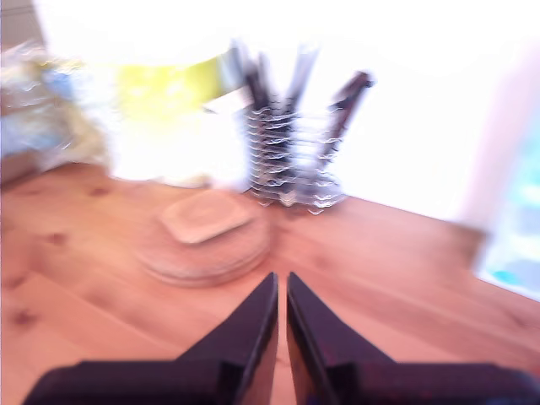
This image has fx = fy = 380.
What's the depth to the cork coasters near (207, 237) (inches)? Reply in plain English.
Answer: The estimated depth of the cork coasters near (207, 237) from the camera is 19.4 inches.
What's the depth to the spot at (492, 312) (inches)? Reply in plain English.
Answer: The estimated depth of the spot at (492, 312) from the camera is 17.2 inches.
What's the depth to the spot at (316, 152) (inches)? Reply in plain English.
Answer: The estimated depth of the spot at (316, 152) from the camera is 23.3 inches.
